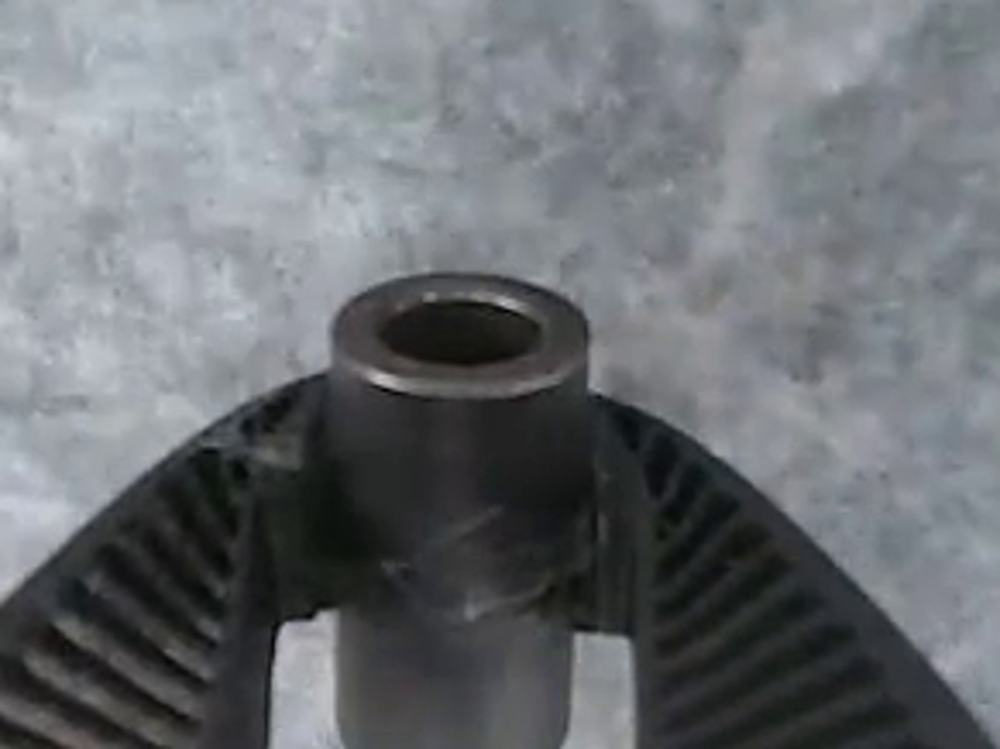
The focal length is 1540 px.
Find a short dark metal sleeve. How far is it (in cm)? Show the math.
Pixel: (458, 403)
Edges: (352, 535), (582, 535)
Apparent size = 582 − 352 = 230 px
Physical size ≈ 1.7 cm
Depth = focal length × physical size ÷ apparent size = 1540 × 1.7 ÷ 230 = 11.4 cm
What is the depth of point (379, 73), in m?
0.135
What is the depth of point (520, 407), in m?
0.108
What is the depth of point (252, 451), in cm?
11.4
